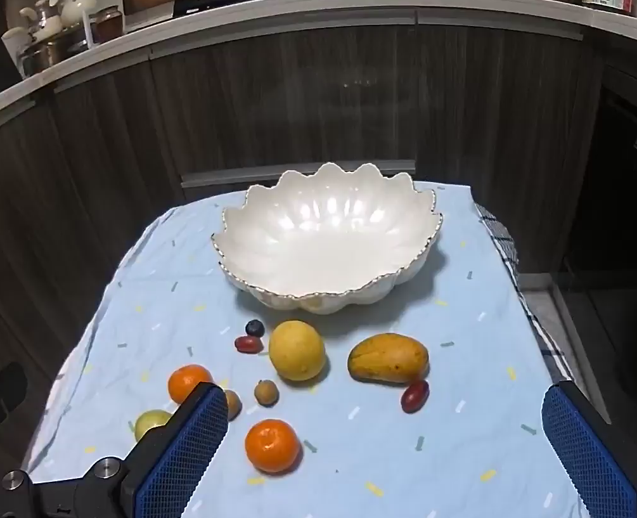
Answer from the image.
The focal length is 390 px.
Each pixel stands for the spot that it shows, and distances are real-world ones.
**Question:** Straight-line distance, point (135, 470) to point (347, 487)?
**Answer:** It comes to 10.0 inches.

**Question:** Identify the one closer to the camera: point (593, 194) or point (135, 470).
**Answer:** Going with point (135, 470).

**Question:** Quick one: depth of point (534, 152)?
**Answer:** Maybe 30.1 inches.

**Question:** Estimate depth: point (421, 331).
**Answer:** Somewhere near 15.6 inches.

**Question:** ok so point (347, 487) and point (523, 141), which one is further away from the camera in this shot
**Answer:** Point (523, 141) is more distant.

